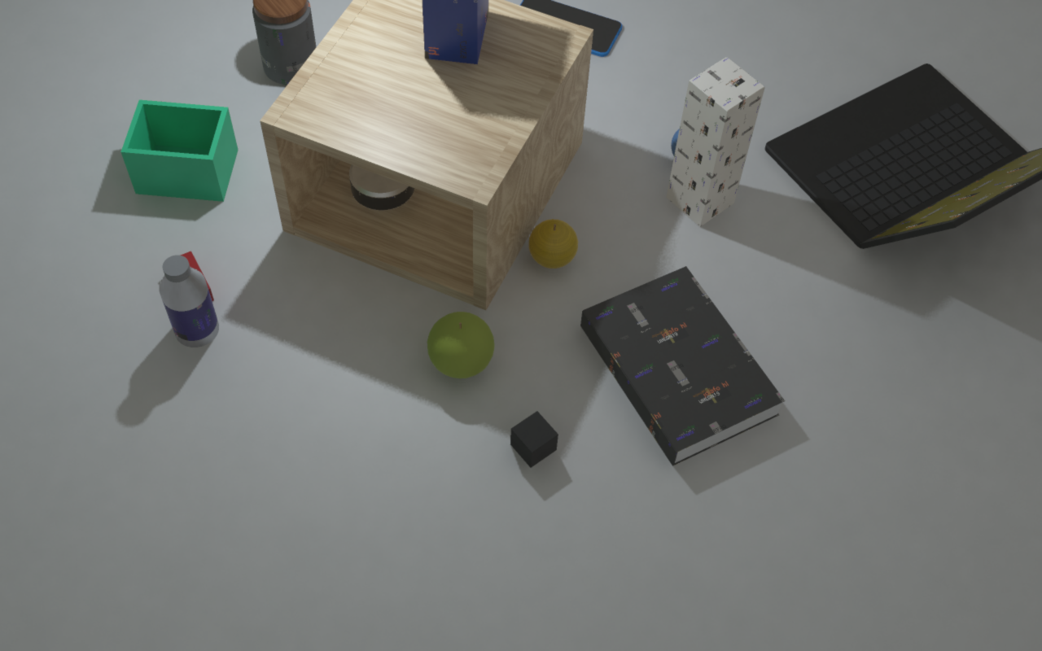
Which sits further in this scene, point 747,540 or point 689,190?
point 689,190

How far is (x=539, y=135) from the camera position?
5.011 ft

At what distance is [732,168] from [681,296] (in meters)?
0.19

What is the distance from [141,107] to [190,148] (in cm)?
9.4

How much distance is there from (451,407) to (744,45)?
2.463 ft

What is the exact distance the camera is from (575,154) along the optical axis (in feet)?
5.74

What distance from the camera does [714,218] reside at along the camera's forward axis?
1.69 meters

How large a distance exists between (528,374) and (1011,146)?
0.77 meters

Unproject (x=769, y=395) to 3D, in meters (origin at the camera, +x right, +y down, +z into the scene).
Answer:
(0.295, 0.083, 1.502)

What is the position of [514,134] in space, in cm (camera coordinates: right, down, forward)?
(-0.7, -22.4, 148.5)

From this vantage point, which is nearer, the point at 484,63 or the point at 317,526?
the point at 317,526

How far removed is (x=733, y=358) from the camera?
153.0 centimetres

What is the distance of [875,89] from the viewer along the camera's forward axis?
181.7 cm

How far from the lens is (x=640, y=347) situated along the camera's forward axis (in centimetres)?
153.4

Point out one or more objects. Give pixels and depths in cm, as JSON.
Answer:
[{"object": "block", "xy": [534, 439], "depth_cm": 145.6}, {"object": "box", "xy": [714, 140], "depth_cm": 155.1}]

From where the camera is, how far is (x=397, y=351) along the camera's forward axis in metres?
1.56

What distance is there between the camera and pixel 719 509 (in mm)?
1456
